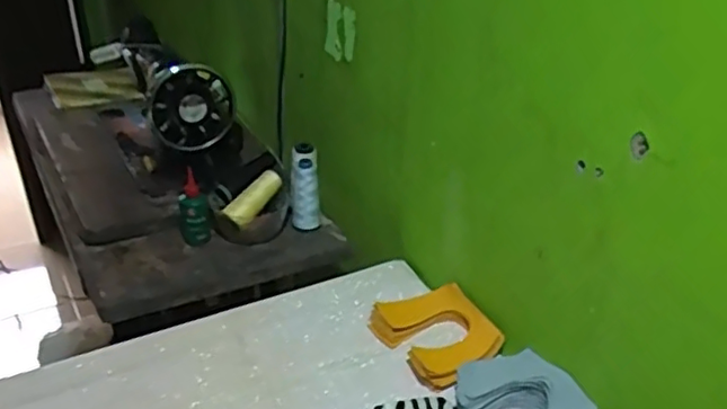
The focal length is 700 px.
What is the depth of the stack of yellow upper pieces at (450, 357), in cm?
90.3
